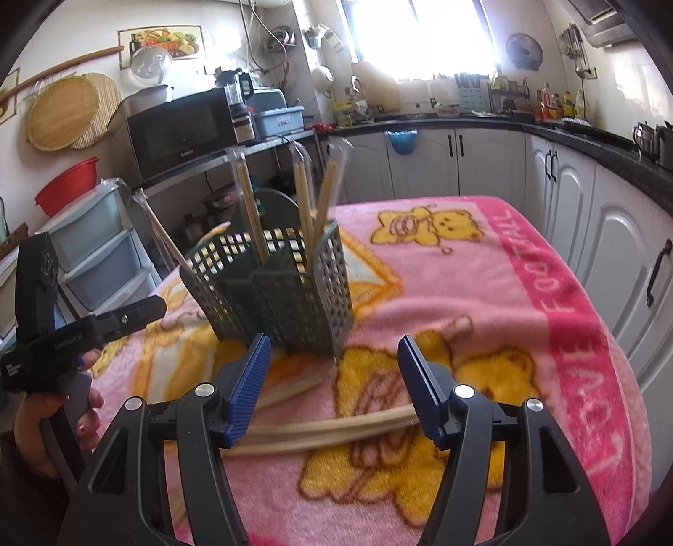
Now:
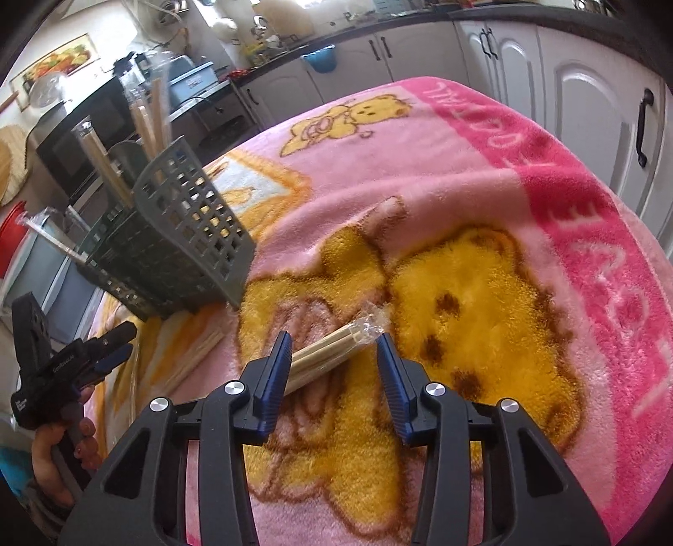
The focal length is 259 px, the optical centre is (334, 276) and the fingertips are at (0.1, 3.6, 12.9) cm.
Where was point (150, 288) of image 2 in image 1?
[257, 321]
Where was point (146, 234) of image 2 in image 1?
[299, 290]
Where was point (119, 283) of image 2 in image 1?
[228, 306]
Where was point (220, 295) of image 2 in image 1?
[330, 351]
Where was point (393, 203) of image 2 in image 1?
[467, 322]
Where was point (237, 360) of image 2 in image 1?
[333, 401]
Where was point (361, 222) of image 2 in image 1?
[443, 329]
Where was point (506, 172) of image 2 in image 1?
[540, 315]
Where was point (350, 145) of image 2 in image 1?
[433, 256]
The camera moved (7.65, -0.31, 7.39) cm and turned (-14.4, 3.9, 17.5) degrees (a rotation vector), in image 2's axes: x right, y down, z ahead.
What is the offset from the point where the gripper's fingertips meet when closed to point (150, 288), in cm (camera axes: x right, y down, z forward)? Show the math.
Same point in image 1: (257, 321)
Lens distortion: too large to triangulate
Depth by eye: about 19.5 cm
Right of the camera: about -17.0 cm
Down from the camera: about 1.1 cm
From the fingertips = (right, down, depth) - fingertips = (-17.0, 1.1, 19.5) - (0.1, 3.6, 12.9) = (-17.1, -2.5, 6.6) cm
If I closed now, would that point be between the fingertips? no
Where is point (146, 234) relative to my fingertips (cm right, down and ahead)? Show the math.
Same point in image 1: (299, 290)
Lens distortion: too large to triangulate
Depth by eye: about 13.5 cm
Right of the camera: about -12.3 cm
Down from the camera: about -2.7 cm
From the fingertips = (right, down, depth) - fingertips = (-12.3, -2.7, 13.5) - (0.1, 3.6, 12.9) = (-12.4, -6.3, 0.6) cm
If I closed now, would that point be between the fingertips? no
